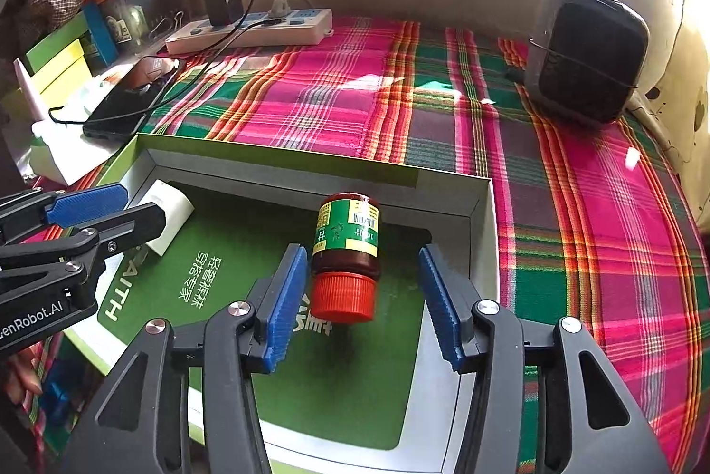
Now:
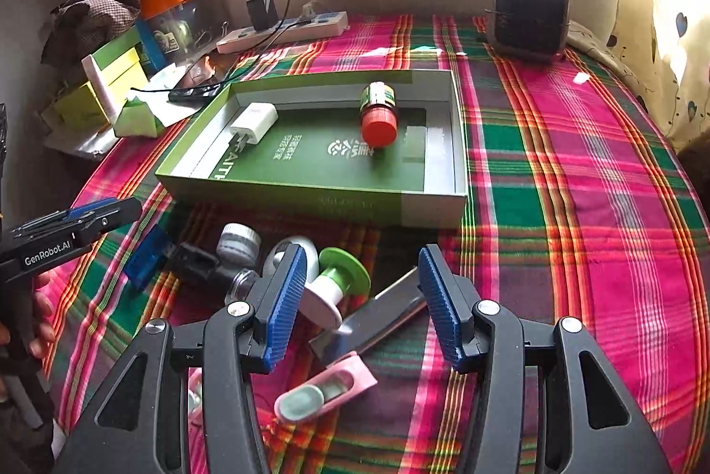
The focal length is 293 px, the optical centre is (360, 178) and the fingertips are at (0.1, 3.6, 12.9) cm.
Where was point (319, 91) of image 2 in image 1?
[260, 173]
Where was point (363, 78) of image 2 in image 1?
[330, 164]
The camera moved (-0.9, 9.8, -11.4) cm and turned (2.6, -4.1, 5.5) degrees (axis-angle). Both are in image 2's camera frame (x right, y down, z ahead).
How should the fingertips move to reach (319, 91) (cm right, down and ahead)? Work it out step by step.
In image 1: (260, 173)
Lens distortion: small
Without the rotation = (260, 173) rotated by (-2.6, 4.1, -5.5) degrees = (283, 195)
Parallax in y = 195 − 91 = 104 px
Pixels from centre = 195 − 178 = 17 px
Depth = (focal length × move down − pixels from centre × move ahead) ÷ parallax = (293 × 9.8 − 17 × (-11.4)) ÷ 104 = (2871.4 − (-193.8)) ÷ 104 = 3065.2 ÷ 104 = 29.5 cm
Right of the camera ≈ -4.2 cm
Down from the camera ≈ -9.0 cm
Offset = (right, down, depth) − fingertips = (-4.2, -9.0, 29.5) − (0.1, 3.6, 12.9) = (-4.3, -12.6, 16.6) cm
Would the fingertips close on that exact spot? no
